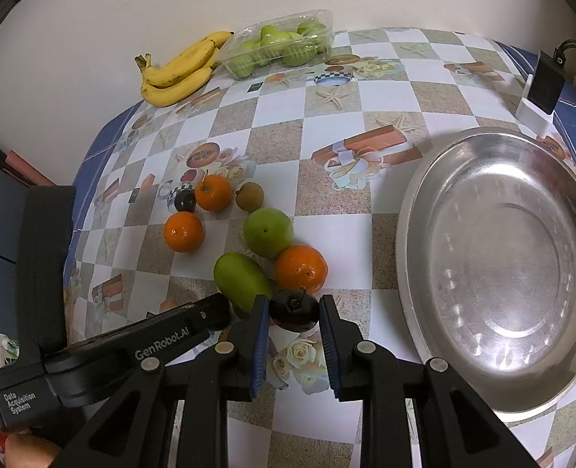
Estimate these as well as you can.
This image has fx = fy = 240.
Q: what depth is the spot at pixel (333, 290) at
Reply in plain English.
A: From where the picture was taken, the spot at pixel (333, 290) is about 7.1in away.
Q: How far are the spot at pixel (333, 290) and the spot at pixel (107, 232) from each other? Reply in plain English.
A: distance from the spot at pixel (333, 290) to the spot at pixel (107, 232) is roughly 14.3in
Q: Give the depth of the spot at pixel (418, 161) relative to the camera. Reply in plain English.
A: The distance from the camera to the spot at pixel (418, 161) is 7.6in.
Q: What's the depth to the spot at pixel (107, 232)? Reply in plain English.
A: Seen from the camera, the spot at pixel (107, 232) lies at a depth of 12.6in.
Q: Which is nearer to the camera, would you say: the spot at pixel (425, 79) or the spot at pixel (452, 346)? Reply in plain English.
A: Comparing how far the spot at pixel (425, 79) and the spot at pixel (452, 346) are from the camera, the nearer is the spot at pixel (452, 346).
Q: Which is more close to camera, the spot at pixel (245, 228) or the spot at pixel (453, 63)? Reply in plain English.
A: Of the spot at pixel (245, 228) and the spot at pixel (453, 63), nearest the camera position is the spot at pixel (245, 228).
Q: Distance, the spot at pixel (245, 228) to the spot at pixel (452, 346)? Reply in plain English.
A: The actual distance between the spot at pixel (245, 228) and the spot at pixel (452, 346) is close to 7.0in.
